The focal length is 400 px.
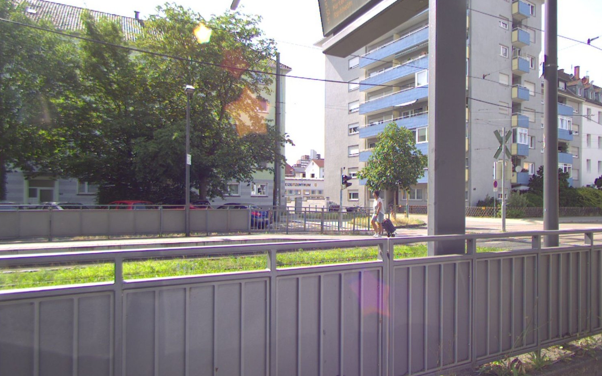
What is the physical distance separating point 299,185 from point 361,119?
81.6 ft

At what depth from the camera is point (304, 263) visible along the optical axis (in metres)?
8.77

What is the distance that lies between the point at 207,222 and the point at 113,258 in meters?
3.85

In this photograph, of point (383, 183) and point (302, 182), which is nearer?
point (383, 183)

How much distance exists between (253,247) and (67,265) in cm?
453

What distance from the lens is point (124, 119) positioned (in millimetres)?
21140

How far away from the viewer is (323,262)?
28.7 ft

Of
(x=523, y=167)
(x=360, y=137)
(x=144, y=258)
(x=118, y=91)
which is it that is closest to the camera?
(x=144, y=258)

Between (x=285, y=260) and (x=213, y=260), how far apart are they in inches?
63.7

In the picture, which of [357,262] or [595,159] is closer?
[357,262]

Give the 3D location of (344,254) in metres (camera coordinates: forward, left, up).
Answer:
(10.14, -1.11, -1.64)

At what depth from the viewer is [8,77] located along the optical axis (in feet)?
66.3

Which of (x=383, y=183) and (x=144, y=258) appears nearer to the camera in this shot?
(x=144, y=258)

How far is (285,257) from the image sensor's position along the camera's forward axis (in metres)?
9.63

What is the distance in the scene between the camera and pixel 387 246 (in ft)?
37.3

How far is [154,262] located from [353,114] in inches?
1734

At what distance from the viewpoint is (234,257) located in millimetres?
9509

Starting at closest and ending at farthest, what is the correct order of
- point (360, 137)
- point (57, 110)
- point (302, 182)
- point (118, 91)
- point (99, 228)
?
point (99, 228) → point (57, 110) → point (118, 91) → point (360, 137) → point (302, 182)

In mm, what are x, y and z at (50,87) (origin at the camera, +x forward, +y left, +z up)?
(21440, 12830, 4943)

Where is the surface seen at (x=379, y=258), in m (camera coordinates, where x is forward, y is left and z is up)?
(9.42, -1.87, -1.61)

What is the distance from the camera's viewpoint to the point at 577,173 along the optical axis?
49091 millimetres

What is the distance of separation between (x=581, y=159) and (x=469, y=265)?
52961mm

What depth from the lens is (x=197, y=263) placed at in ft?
29.2
